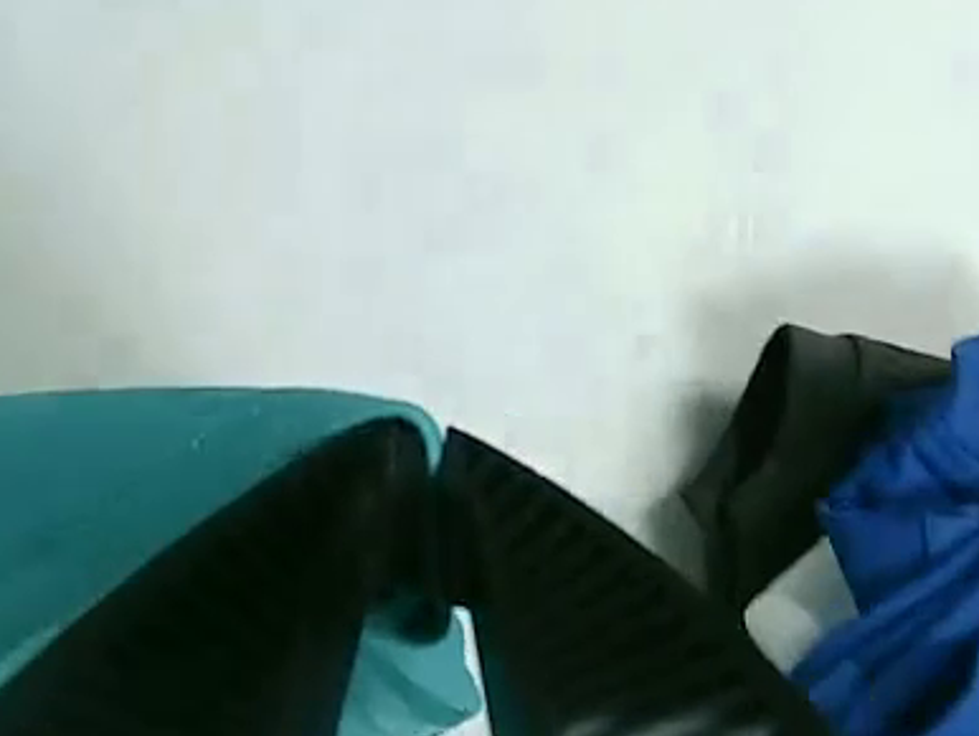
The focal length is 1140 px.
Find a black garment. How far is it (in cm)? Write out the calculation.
Location: (810, 409)
Edge pixels: (705, 550), (871, 341)
Span in the image = √((871 - 705)² + (550 - 341)²) = 267 px
True span ≈ 7.0 cm
Depth = focal length · true span / span in the image = 1140 · 7.0 / 267 = 29.9 cm
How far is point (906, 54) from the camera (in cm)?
36.2
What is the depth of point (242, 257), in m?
0.33
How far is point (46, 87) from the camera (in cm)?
33.7
